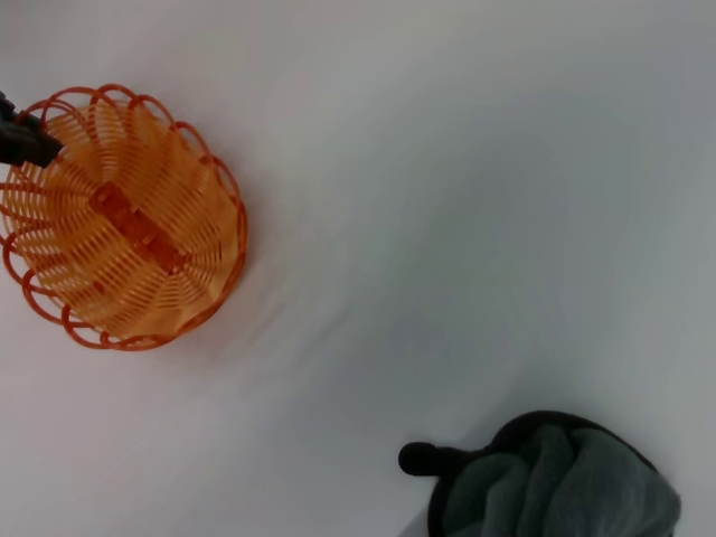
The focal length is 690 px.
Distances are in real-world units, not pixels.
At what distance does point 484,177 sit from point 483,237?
24 millimetres

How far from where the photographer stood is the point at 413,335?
0.272 metres

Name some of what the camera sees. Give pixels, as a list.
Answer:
- towel [547, 480]
- basket [123, 224]

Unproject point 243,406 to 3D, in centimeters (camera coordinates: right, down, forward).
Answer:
(-3.8, 5.7, 27.5)

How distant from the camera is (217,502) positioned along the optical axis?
273 mm

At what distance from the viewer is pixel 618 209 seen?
0.883 feet

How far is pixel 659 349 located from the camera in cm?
26.7

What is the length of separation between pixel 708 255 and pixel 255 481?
0.194 meters

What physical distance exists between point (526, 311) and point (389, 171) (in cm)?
7.7

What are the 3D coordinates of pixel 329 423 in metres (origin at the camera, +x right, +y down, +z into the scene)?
(-0.004, 0.064, 0.273)

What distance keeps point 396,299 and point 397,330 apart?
1.2 cm

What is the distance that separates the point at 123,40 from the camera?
1.100 ft

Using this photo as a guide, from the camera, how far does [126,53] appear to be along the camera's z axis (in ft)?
1.092

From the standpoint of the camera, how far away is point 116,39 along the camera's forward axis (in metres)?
0.337

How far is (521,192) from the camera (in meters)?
0.272
